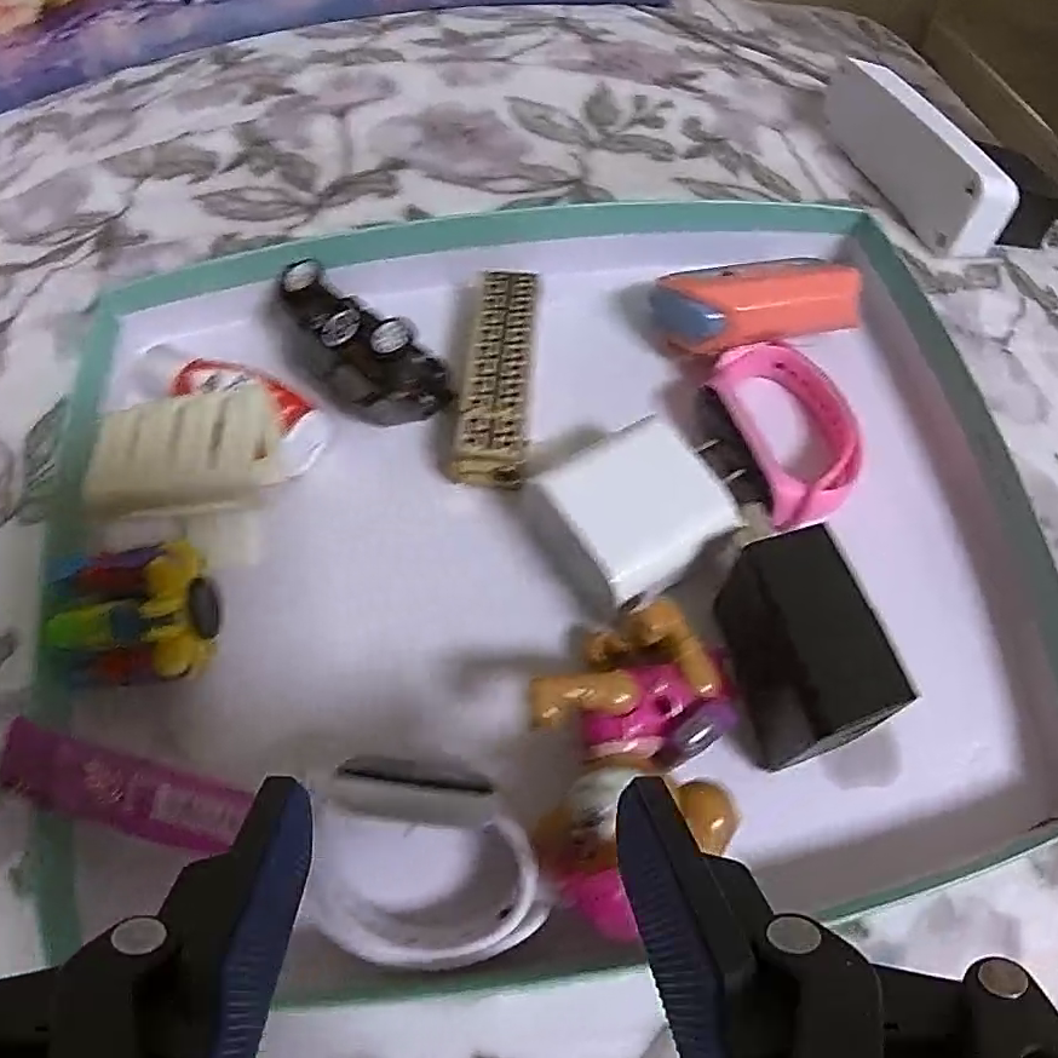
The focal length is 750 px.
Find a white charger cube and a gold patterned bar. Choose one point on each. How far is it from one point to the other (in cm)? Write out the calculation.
White charger cube: at (638, 511), depth ≈ 18.2 cm
Gold patterned bar: at (496, 377), depth ≈ 21.6 cm
Difference in the image plane ≈ 5.6 cm
Depth difference = 21.6 − 18.2 = 3.4 cm
Total distance = √(difference in the image plane² + depth difference²) = √(5.6² + 3.4²) = 6.6 cm
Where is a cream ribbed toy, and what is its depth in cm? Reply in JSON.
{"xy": [189, 449], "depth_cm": 17.6}
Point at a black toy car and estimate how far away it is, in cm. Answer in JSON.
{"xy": [360, 348], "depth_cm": 20.6}
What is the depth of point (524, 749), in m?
0.189
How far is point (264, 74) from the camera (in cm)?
33.0
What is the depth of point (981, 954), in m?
0.156
